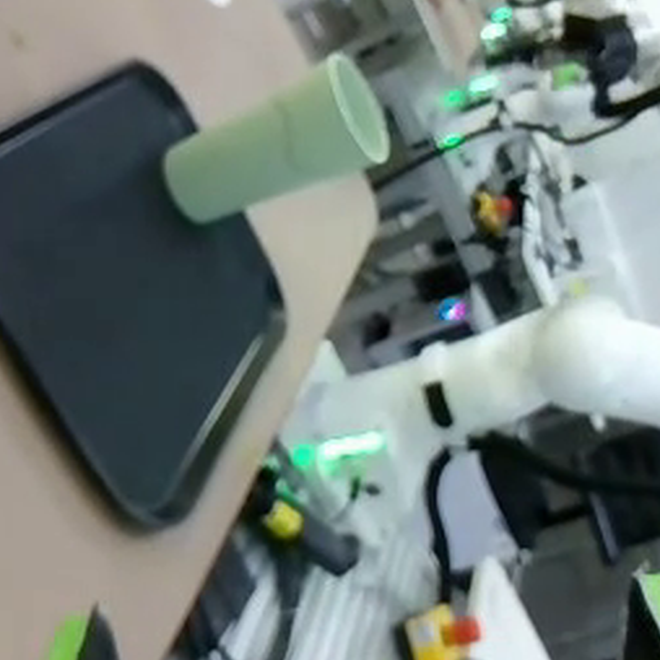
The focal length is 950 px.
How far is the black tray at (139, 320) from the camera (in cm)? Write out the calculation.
Physical size: about 25.9 cm
Edges: (33, 114), (217, 455)
Apparent size = sqrt((217 - 33)^2 + (455 - 114)^2) = 387 px
Distance = focal length * physical size / apparent size = 950 * 25.9 / 387 = 63.6 cm
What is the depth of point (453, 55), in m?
2.420
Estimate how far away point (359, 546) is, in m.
1.051
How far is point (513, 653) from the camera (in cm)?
132.5
